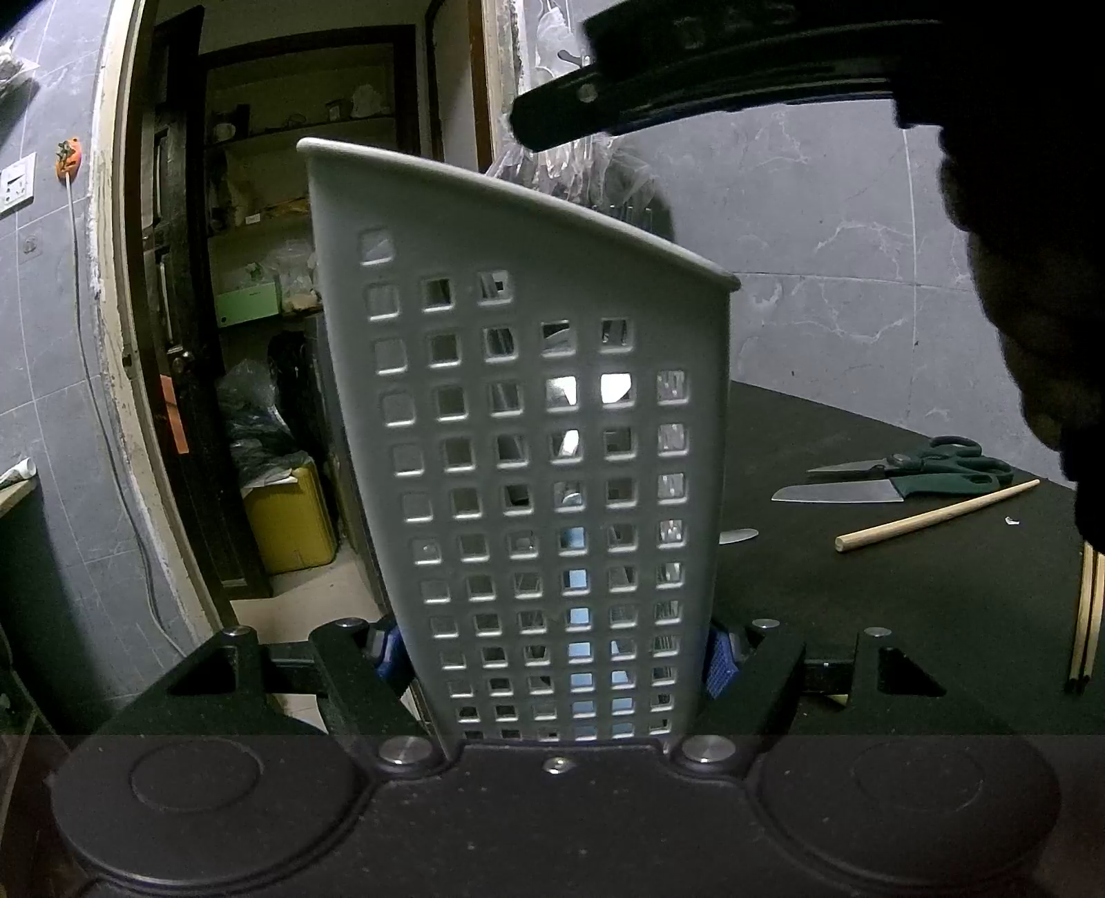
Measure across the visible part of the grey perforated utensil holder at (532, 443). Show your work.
Real size: about 6.1 cm
Opposite edges: (347, 445), (726, 452)
Apparent size = sqrt((726 - 347)^2 + (452 - 445)^2) = 379 px
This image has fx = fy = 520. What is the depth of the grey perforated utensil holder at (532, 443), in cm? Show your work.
Depth = focal length * real size / apparent size = 520 * 6.1 / 379 = 8.4 cm
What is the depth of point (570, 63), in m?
0.601
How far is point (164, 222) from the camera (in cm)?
102.1
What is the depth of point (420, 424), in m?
0.077
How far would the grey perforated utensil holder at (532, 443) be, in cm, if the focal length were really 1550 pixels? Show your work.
Depth = focal length * real size / apparent size = 1550 * 6.1 / 379 = 24.9 cm
